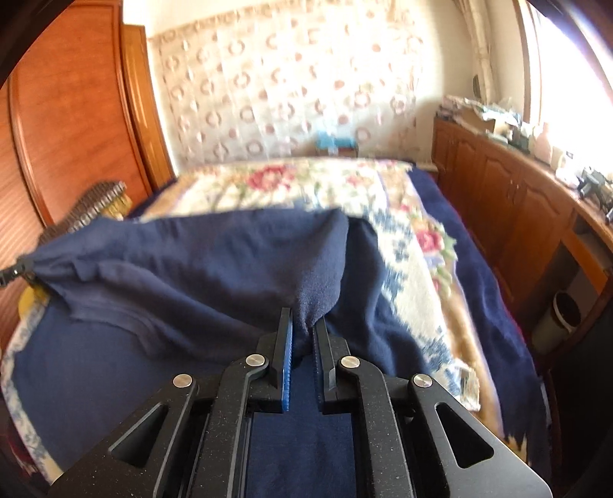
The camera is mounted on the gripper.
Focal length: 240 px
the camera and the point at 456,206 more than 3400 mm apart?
no
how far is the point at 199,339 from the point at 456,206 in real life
1796 mm
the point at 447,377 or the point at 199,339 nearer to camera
the point at 447,377
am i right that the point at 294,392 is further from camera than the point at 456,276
no
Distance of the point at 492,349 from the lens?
343 mm
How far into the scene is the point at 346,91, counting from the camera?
1521 mm
